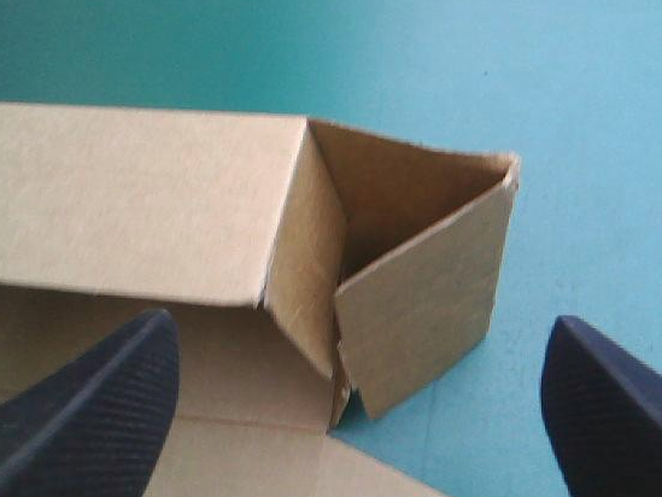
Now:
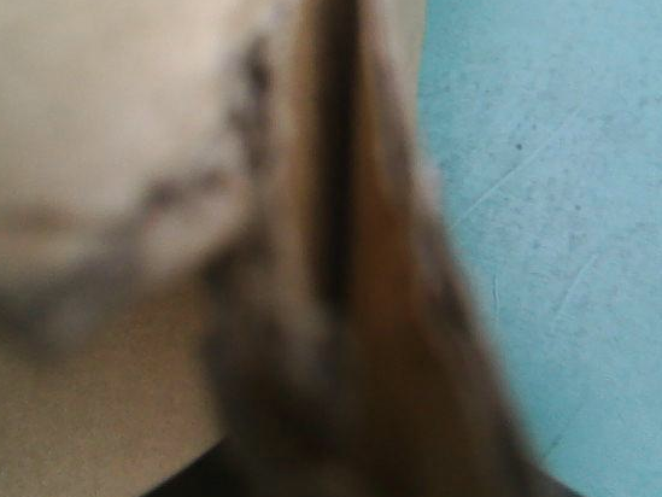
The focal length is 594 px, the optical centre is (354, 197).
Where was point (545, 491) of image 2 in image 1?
on the gripper
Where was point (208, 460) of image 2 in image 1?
on the gripper
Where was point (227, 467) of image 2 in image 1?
on the gripper
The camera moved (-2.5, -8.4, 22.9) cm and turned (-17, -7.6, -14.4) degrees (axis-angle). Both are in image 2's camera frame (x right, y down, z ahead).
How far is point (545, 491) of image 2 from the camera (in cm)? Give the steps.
In image 1: it moves with the camera, so can't triangulate
Depth by eye ≈ 6.5 cm
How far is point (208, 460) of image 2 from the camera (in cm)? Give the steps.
In image 1: it moves with the camera, so can't triangulate
Depth by eye ≈ 6.9 cm
